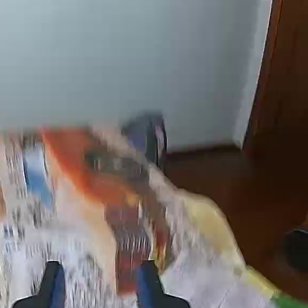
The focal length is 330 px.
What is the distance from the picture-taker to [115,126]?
1.727m

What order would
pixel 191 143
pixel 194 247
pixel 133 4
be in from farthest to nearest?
pixel 191 143 → pixel 133 4 → pixel 194 247

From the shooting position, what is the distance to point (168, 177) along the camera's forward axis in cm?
194.1

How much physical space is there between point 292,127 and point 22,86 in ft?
5.143

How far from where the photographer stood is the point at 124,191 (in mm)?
680

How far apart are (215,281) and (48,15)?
1.269m

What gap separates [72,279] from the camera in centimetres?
37.7

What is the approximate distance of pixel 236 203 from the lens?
5.864 ft

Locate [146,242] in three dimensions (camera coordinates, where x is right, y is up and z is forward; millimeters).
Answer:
(-10, -134, 493)

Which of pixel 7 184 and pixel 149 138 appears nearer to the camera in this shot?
pixel 7 184

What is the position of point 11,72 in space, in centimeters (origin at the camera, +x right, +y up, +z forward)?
(-59.2, 36.3, 129.4)

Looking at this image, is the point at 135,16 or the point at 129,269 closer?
the point at 129,269

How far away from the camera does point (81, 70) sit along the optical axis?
149.2 centimetres

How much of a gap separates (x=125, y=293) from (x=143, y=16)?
4.754 ft

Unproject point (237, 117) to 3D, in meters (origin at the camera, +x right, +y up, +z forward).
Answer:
(0.604, 0.265, 2.333)

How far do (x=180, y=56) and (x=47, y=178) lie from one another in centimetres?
132.3

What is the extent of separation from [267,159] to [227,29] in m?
0.881

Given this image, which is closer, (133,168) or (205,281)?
(205,281)

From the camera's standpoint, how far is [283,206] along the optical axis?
6.047 feet

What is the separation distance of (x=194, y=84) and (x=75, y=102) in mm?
765

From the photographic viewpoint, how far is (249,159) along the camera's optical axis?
227.0cm

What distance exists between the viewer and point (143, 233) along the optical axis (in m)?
0.508

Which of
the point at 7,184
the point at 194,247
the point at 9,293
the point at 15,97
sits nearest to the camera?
the point at 9,293
